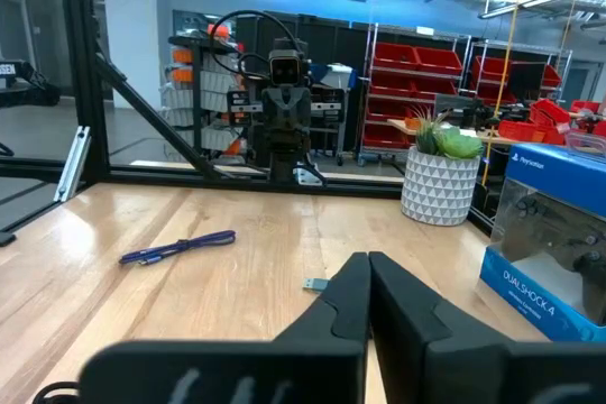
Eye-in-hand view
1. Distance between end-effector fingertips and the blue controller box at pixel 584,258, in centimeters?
33.9
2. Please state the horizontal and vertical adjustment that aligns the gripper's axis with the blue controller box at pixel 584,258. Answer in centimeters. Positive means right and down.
[23.7, 11.6]
